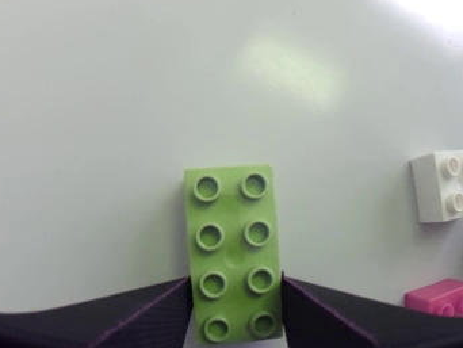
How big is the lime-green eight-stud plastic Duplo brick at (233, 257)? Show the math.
True size ≈ 6.1 cm
Opposite edges: (227, 167), (239, 341)
Size in pixels = sqrt((239 - 227)^2 + (341 - 167)^2) = 174 px
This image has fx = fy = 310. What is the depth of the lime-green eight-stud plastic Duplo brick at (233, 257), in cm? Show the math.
Distance from the camera = focal length * true size / size in pixels = 310 * 6.1 / 174 = 10.9 cm
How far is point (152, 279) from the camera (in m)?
0.119
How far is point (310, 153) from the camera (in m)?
0.128
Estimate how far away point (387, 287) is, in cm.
12.7
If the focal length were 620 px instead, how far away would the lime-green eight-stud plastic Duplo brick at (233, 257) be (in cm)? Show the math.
Distance from the camera = focal length * true size / size in pixels = 620 * 6.1 / 174 = 21.7 cm
